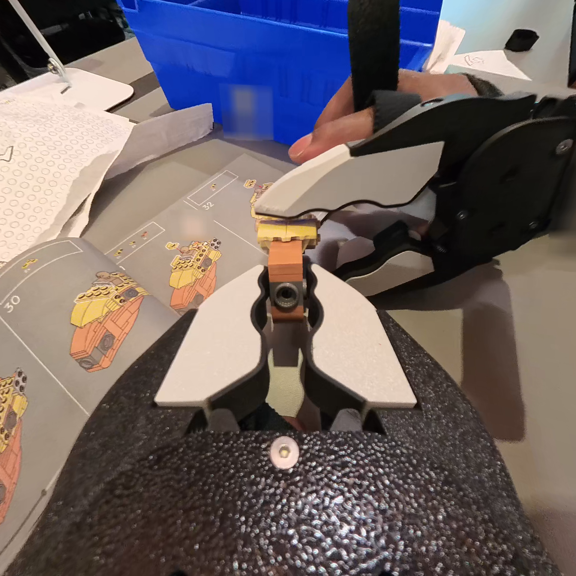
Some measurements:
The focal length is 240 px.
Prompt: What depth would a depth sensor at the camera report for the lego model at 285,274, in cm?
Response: 11 centimetres.

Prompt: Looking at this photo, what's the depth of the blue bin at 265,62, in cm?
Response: 22 centimetres.

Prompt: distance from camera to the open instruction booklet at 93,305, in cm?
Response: 14 centimetres.

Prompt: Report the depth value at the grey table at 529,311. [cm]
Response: 18 centimetres.

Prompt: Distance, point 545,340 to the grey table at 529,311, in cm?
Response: 2 centimetres.

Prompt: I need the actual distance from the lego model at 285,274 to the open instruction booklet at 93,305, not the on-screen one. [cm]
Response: 12 centimetres.

